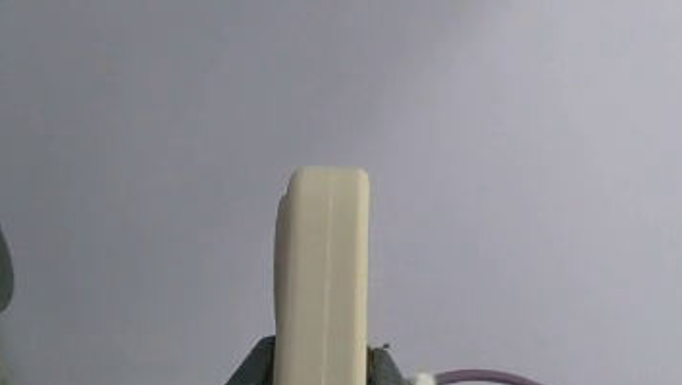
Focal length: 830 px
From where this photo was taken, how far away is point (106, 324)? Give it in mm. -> It's about 911 millimeters away.
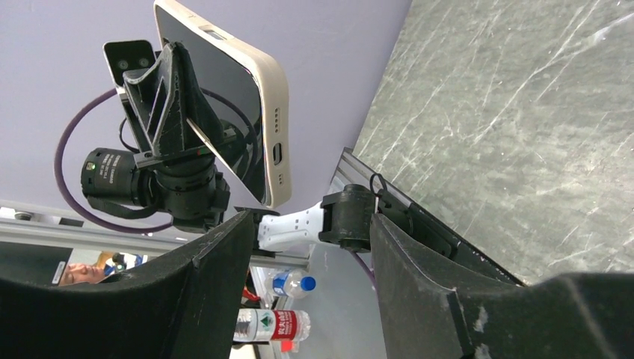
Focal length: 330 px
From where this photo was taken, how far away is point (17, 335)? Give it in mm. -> It's about 40 millimeters away.
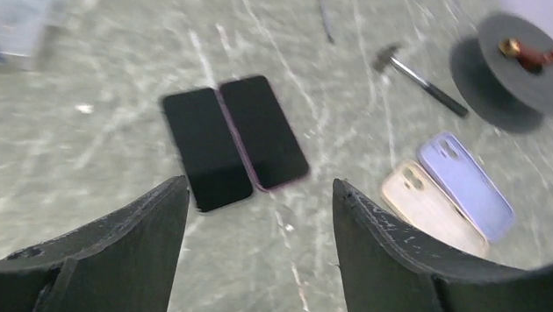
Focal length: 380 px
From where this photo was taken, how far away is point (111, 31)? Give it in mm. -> It's about 452 millimeters away.
